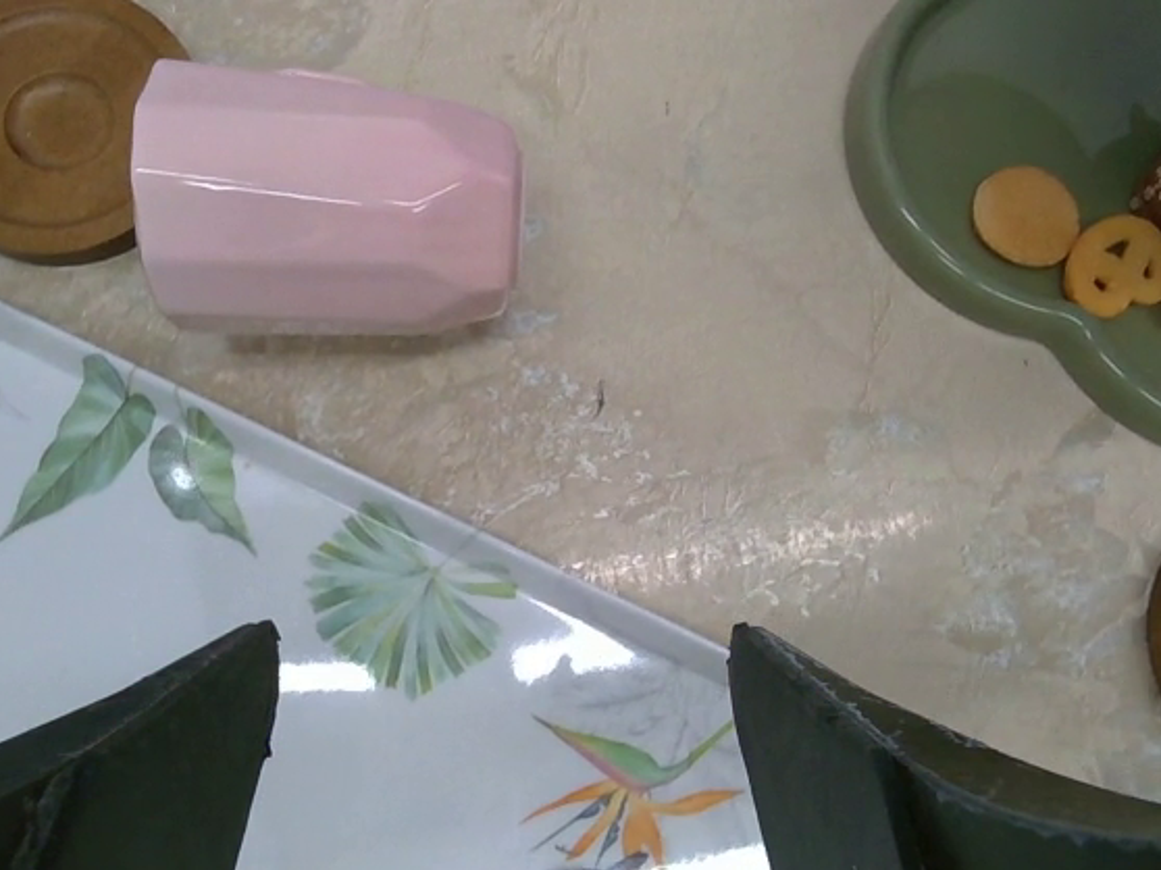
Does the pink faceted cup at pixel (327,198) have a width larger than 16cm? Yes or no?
no
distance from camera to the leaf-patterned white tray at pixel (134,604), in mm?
around 282mm
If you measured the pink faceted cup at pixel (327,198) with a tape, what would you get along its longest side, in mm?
around 112mm
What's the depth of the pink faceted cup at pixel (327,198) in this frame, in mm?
around 233mm
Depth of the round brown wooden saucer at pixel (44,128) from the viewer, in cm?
around 30.4cm
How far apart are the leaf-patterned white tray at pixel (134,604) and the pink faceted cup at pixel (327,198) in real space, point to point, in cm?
around 15.5cm
